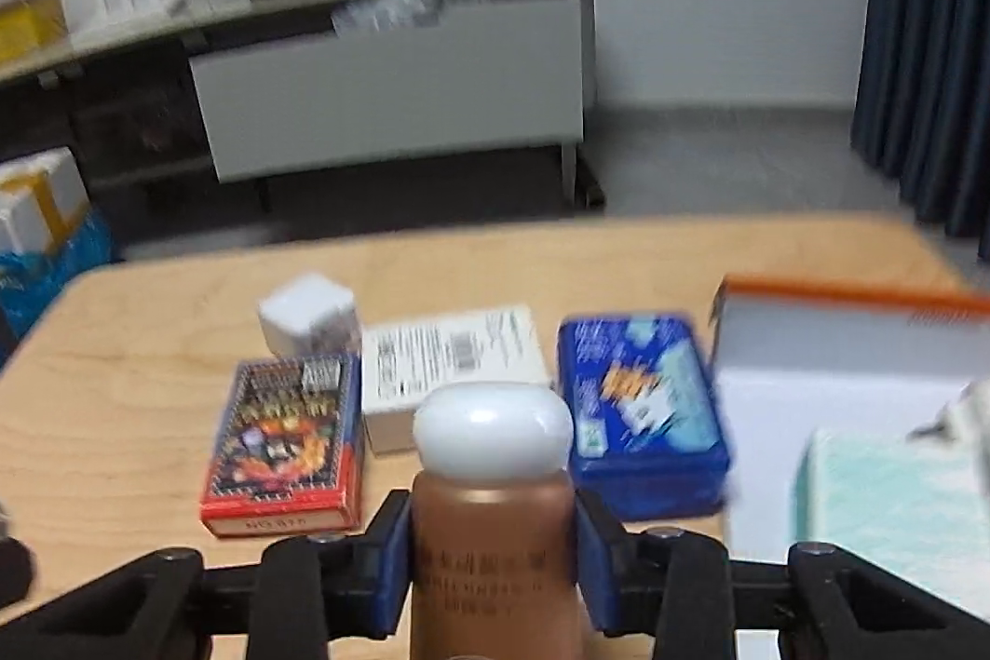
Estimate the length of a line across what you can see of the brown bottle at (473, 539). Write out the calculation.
True size ≈ 2.9 cm
Edge pixels: (413, 539), (574, 539)
Size in the image = 574 - 413 = 161 px
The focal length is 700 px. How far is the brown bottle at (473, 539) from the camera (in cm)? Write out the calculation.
Depth = focal length * true size / size in the image = 700 * 2.9 / 161 = 12.6 cm
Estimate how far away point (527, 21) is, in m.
0.958
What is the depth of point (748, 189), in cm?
132.4
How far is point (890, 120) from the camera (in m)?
1.259
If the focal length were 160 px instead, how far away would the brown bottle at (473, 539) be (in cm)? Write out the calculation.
Depth = focal length * true size / size in the image = 160 * 2.9 / 161 = 2.9 cm
